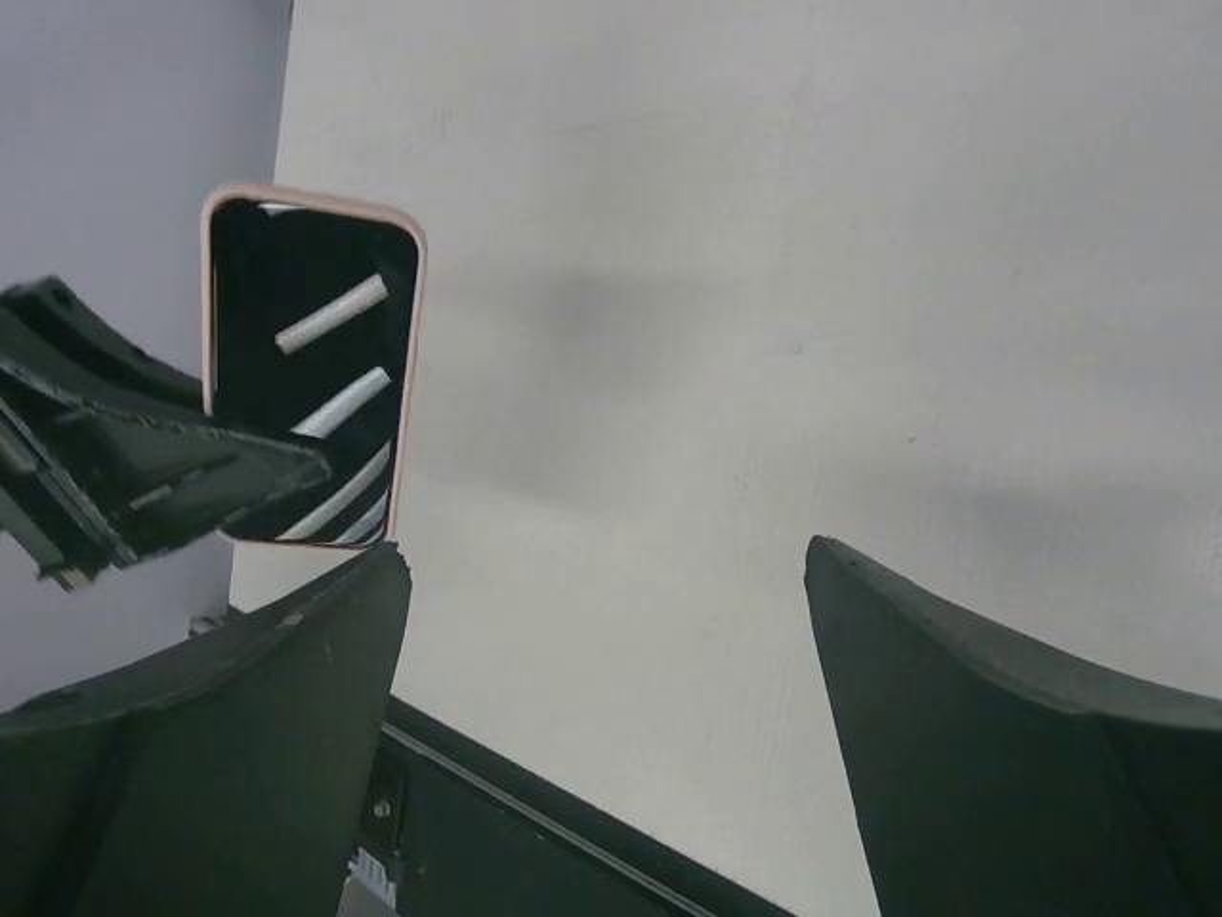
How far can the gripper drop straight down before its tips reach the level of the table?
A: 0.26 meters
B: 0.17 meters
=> A: 0.26 meters
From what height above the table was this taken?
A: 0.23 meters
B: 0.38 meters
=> B: 0.38 meters
